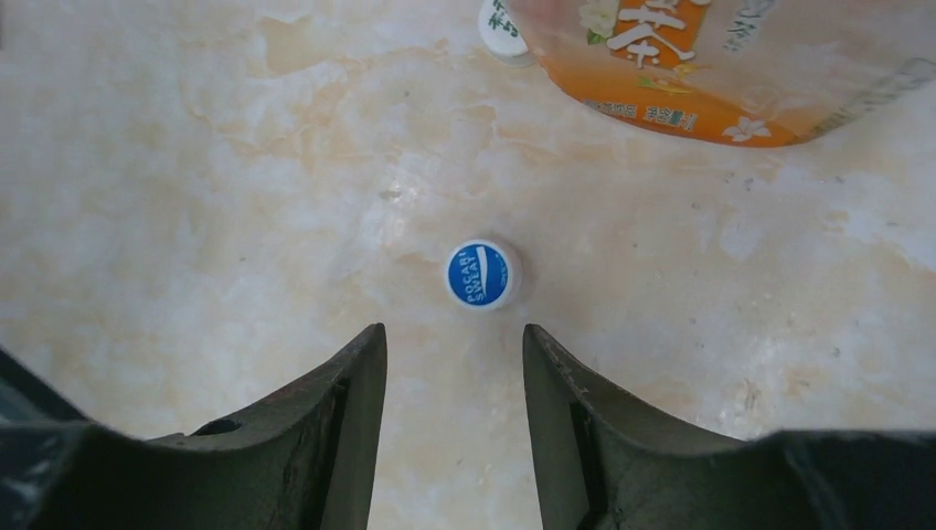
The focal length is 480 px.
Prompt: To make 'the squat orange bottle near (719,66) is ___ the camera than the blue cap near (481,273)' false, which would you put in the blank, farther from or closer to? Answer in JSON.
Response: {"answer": "farther from"}

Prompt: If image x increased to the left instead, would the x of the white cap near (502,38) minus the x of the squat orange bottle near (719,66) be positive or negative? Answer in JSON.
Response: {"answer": "positive"}

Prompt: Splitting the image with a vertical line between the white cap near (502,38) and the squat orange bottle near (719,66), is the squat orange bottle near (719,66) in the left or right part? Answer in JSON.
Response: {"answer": "right"}

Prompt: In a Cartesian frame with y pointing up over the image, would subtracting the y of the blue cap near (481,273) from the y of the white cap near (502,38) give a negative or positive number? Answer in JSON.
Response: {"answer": "positive"}

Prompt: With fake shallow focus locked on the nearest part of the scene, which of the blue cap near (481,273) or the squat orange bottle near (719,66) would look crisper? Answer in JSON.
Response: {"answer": "the squat orange bottle"}

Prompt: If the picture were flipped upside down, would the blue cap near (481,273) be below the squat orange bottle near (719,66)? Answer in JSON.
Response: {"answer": "no"}

